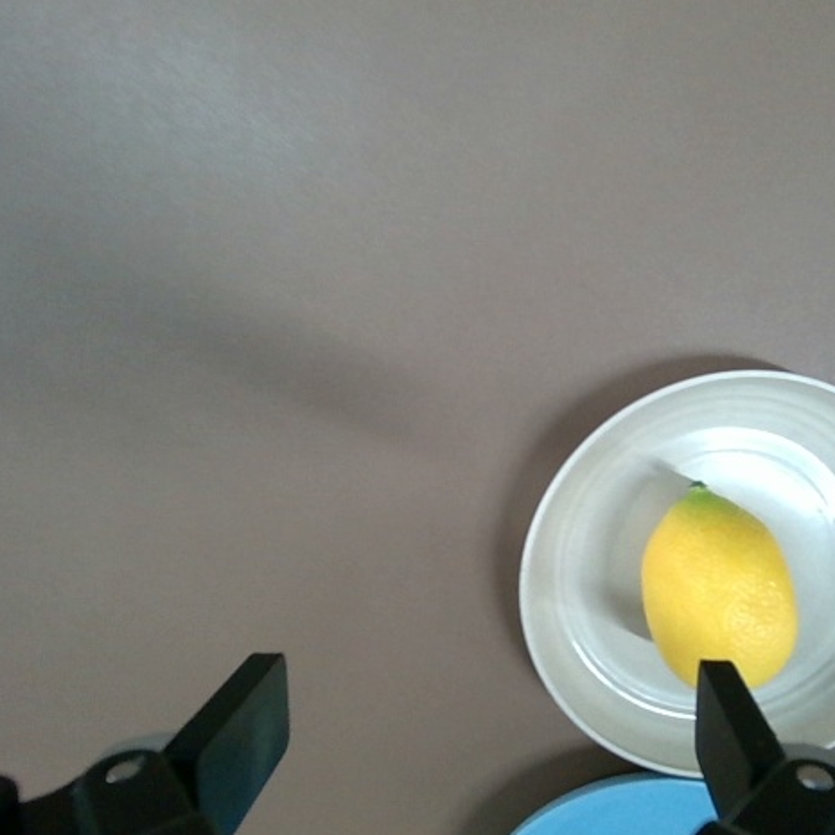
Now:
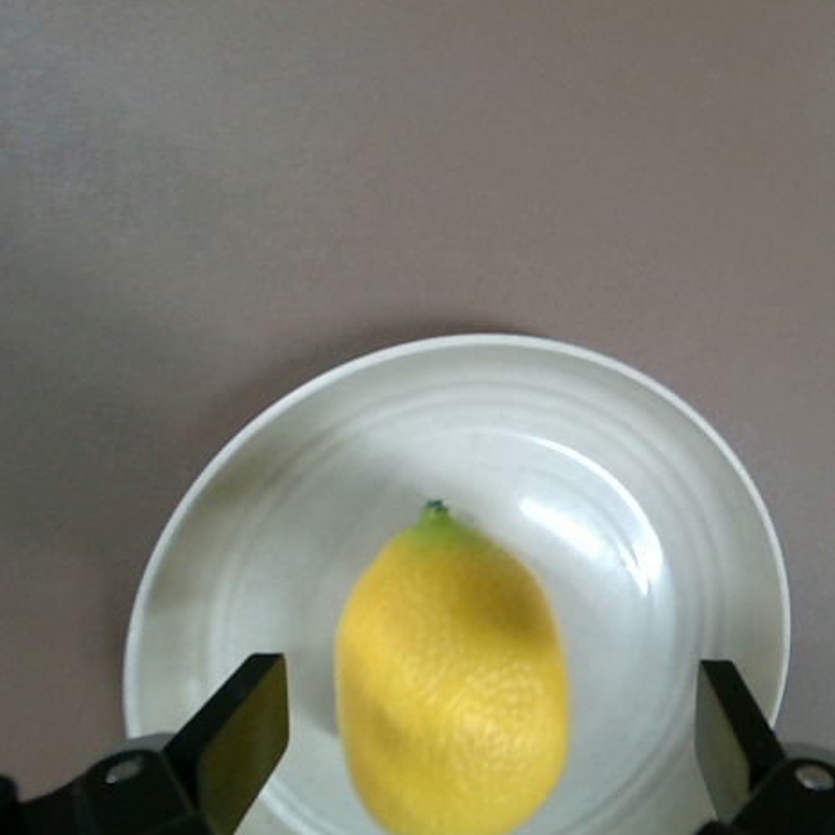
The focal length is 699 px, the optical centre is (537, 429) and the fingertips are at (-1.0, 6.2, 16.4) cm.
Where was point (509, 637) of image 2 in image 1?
[761, 566]
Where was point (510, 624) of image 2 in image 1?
[761, 558]
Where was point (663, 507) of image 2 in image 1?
out of view
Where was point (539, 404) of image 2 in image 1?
[757, 407]
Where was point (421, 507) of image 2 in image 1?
[687, 484]
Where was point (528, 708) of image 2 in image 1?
[775, 608]
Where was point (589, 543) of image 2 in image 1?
[795, 497]
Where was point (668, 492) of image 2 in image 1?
out of view
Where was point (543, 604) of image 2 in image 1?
[776, 543]
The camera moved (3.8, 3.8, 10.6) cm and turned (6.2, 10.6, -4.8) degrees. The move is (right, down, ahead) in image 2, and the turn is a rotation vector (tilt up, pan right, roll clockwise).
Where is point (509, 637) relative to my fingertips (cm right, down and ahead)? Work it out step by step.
Same point in image 1: (761, 566)
Lens distortion: small
With the camera's turn undone = (761, 566) rotated by (-6.2, -10.6, 4.8) degrees = (614, 652)
Disparity in x = 614 - 509 = 105 px
Pixels from centre = 614 - 537 = 77 px
Depth = (focal length × move right - pixels from centre × move ahead) / disparity = (699 × 3.8 - 77 × 10.6) / 105 = (2656.2 - 816.2) / 105 = 1840 / 105 = 17.5 cm
Right of the camera = (x - centre x) × depth / focal length = (509 - 537) × 17.5 / 699 = -0.7 cm
Down from the camera = (y - centre y) × depth / focal length = (637 - 429) × 17.5 / 699 = 5.2 cm
From the fingertips = (right, down, depth) - fingertips = (-0.7, 5.2, 17.5) - (-1.0, 6.2, 16.4) = (0.3, -1.0, 1.1) cm
Between the fingers? maybe
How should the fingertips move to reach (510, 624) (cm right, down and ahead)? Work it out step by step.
Same point in image 1: (761, 558)
Lens distortion: small
With the camera's turn undone = (761, 558) rotated by (-6.2, -10.6, 4.8) degrees = (615, 644)
Disparity in x = 615 - 510 = 105 px
Pixels from centre = 615 - 537 = 78 px
Depth = (focal length × move right - pixels from centre × move ahead) / disparity = (699 × 3.8 - 78 × 10.6) / 105 = (2656.2 - 826.8) / 105 = 1829.4 / 105 = 17.4 cm
Right of the camera = (x - centre x) × depth / focal length = (510 - 537) × 17.4 / 699 = -0.7 cm
Down from the camera = (y - centre y) × depth / focal length = (624 - 429) × 17.4 / 699 = 4.9 cm
From the fingertips = (right, down, depth) - fingertips = (-0.7, 4.9, 17.4) - (-1.0, 6.2, 16.4) = (0.3, -1.3, 1.0) cm
Between the fingers? maybe
